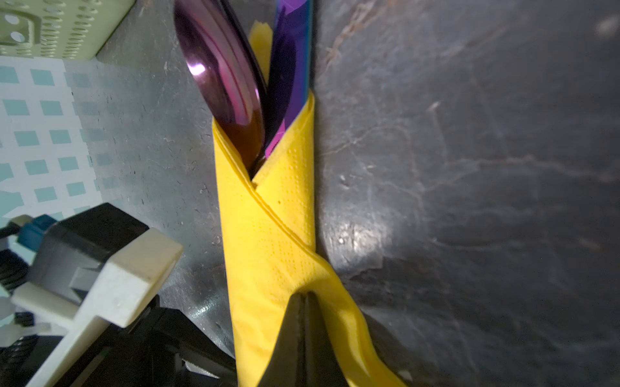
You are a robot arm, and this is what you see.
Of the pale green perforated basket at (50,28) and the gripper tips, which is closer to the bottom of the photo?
the gripper tips

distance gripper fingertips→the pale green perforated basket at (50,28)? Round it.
26cm

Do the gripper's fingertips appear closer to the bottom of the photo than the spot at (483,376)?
no

